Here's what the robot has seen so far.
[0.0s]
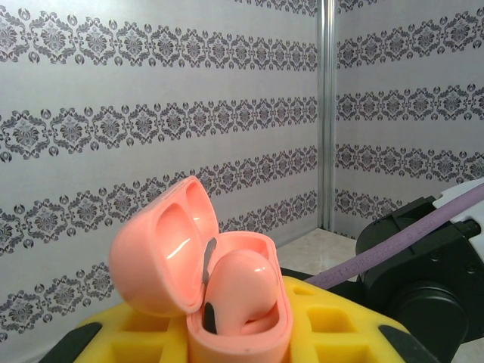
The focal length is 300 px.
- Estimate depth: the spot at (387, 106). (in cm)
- It's 71.1 centimetres away.
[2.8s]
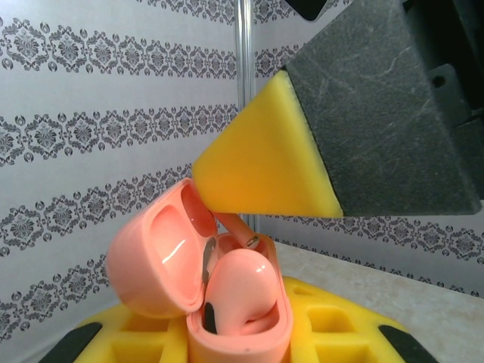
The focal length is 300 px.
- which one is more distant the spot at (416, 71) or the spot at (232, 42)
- That would be the spot at (232, 42).
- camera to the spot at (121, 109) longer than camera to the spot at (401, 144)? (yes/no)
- Yes
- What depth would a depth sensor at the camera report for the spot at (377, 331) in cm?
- Around 6.1 centimetres.
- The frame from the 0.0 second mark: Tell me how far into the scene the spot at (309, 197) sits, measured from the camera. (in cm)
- Roughly 87.1 centimetres.
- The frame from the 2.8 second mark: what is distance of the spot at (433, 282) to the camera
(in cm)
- The spot at (433, 282) sits about 66.0 centimetres away.
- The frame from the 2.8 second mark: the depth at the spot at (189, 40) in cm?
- It's roughly 67.7 centimetres from the lens.
